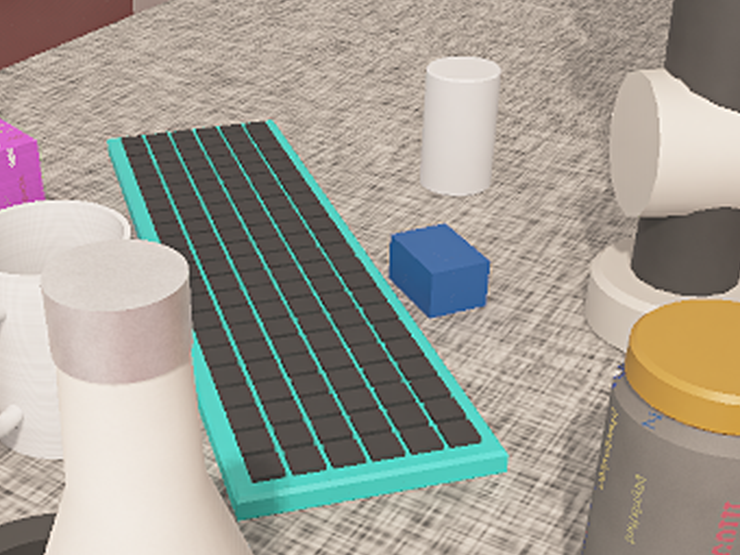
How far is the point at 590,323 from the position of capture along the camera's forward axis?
25.58 inches

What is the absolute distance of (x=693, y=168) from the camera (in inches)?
22.55

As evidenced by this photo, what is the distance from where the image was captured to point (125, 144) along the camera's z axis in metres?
0.832

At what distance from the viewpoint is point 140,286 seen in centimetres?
22.2

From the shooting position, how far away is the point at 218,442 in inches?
20.86

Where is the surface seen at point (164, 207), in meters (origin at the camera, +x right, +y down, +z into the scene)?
(-0.135, -0.046, 0.741)

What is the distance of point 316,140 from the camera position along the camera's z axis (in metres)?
0.888

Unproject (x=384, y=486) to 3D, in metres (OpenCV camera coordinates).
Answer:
(0.006, 0.096, 0.517)

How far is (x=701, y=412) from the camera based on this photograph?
1.182 feet

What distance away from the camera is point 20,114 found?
3.044 feet

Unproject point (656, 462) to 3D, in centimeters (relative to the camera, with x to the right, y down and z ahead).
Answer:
(9.2, 6.0, 37.4)

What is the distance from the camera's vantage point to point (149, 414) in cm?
22.8
